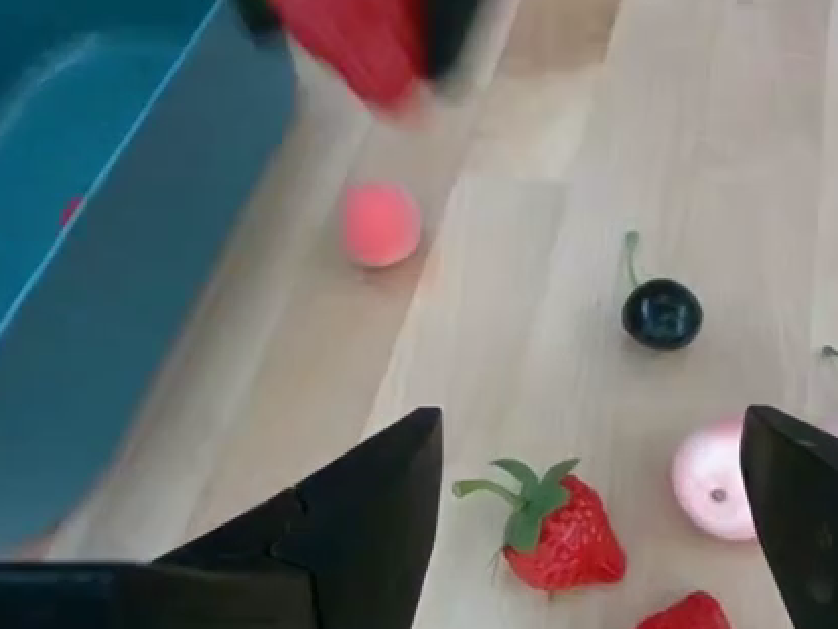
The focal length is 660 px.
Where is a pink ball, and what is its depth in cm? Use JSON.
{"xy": [380, 212], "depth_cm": 24.0}
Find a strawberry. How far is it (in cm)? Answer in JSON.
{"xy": [561, 548], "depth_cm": 17.4}
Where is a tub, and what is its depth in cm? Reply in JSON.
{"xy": [70, 80], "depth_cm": 32.6}
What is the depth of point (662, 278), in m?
0.218
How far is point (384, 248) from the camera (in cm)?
24.4
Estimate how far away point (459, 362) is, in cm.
23.2
